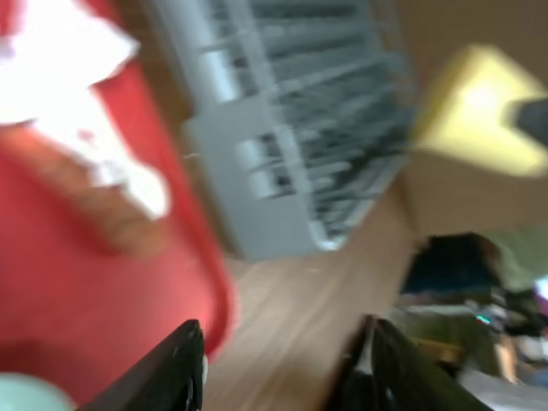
- viewer distance to pixel <219, 263>: 35.2 cm
- measured depth of pixel <521, 40>: 60.3 cm
- front-most of pixel <129, 82>, pixel <59, 191>: pixel <59, 191>
- lens-to-pixel <54, 98> distance: 24.4 cm
- farther-by pixel <235, 130> vs pixel <402, 377>: 27.2 cm
